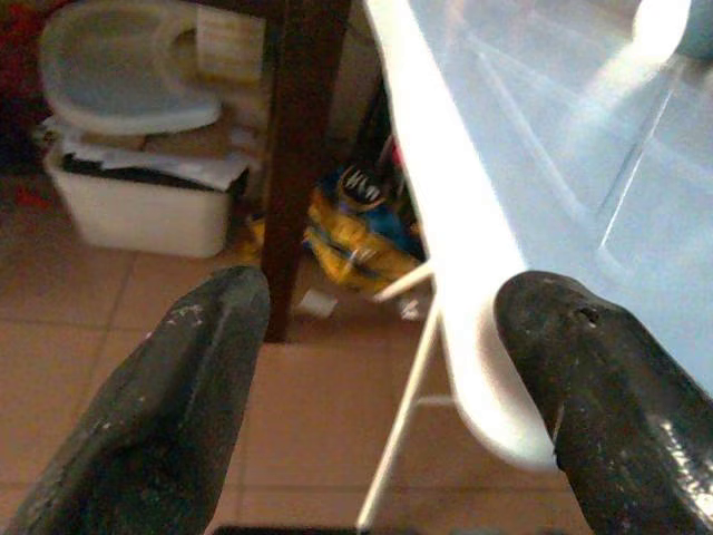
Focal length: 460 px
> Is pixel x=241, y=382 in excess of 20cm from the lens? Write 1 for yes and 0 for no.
0
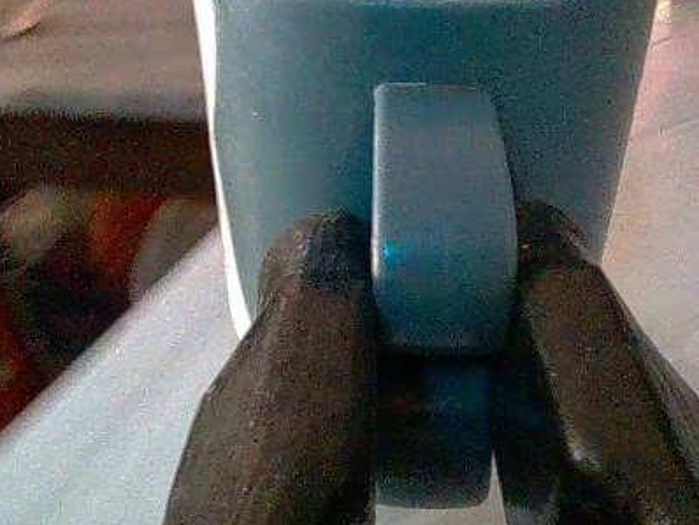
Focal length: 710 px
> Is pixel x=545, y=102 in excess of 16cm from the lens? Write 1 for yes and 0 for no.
0
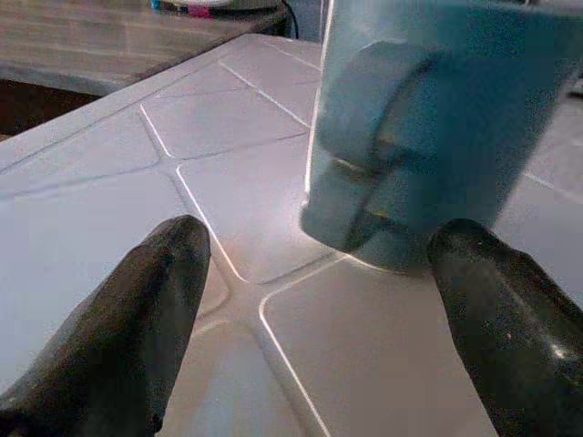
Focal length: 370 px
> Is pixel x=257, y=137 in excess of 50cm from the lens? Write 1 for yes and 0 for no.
0
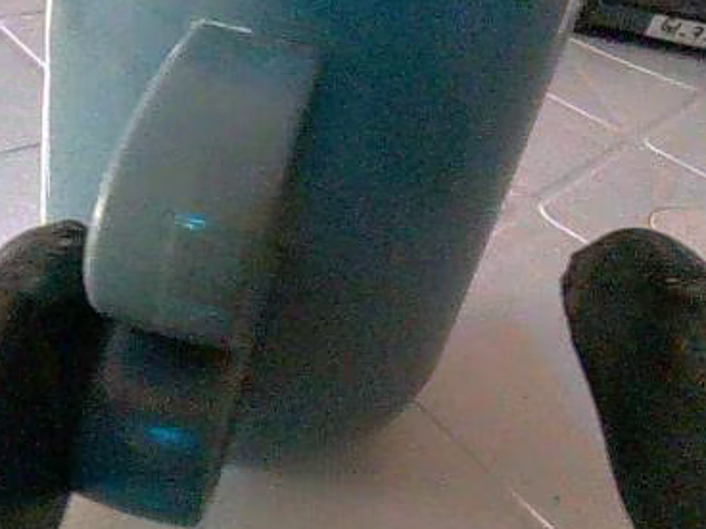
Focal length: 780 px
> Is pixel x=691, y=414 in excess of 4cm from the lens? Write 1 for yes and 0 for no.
1
